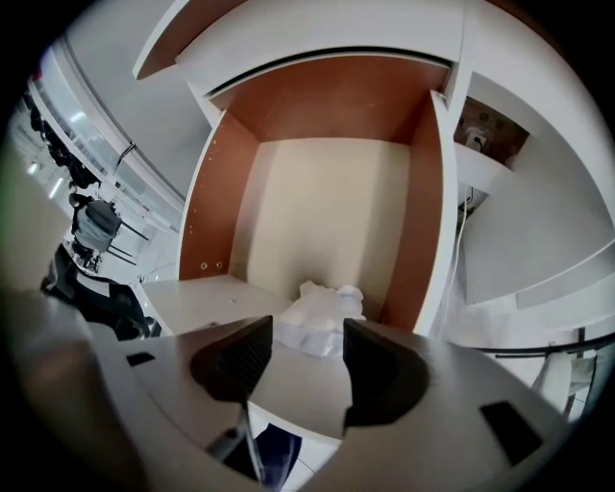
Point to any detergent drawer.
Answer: I can't tell, because I don't see any detergent drawer.
How far into the scene is the drawer located at [226, 192], counting from the camera, in cm?
Answer: The depth of the drawer located at [226, 192] is 21.8 centimetres.
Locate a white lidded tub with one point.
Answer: This photo doesn't show any white lidded tub.
